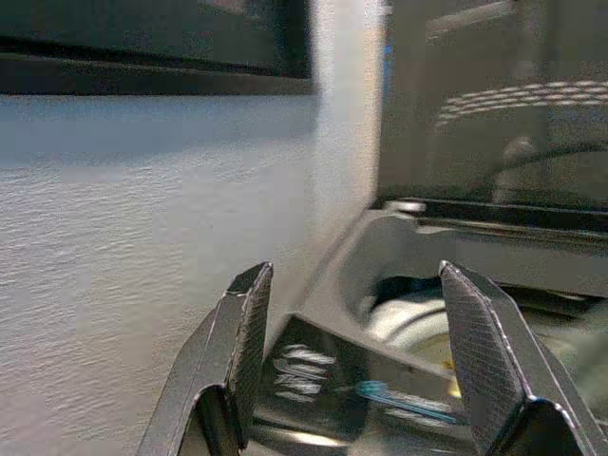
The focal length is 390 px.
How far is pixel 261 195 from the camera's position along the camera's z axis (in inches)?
21.96

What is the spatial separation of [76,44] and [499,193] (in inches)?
19.36

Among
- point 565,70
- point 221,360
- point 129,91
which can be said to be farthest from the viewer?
point 565,70

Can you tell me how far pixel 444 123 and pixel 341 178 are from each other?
282 millimetres

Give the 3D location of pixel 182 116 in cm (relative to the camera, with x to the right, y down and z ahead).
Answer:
(-12.8, -11.3, 39.7)

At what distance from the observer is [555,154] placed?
0.476 metres

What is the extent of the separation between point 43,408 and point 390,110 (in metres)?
0.470

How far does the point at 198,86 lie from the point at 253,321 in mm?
372

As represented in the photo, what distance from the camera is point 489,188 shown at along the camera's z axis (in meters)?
0.513

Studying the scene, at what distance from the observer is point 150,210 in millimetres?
367

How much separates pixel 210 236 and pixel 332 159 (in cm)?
36.0

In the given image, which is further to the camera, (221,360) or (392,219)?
(392,219)

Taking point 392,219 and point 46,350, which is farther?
point 392,219

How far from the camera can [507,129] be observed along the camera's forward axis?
480 millimetres

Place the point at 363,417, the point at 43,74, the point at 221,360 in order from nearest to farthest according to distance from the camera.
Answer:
the point at 221,360 → the point at 363,417 → the point at 43,74

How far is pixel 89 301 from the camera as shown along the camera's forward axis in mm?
315

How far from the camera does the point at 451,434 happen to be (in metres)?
0.217

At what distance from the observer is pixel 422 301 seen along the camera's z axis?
532mm

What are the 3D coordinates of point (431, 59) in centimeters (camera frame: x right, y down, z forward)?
(15.3, -20.6, 47.5)

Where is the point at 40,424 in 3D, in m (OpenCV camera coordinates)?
(-0.198, 0.146, 0.286)

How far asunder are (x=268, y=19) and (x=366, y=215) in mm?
324

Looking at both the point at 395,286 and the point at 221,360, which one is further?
the point at 395,286

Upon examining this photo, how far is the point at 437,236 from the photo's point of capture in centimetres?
49.8
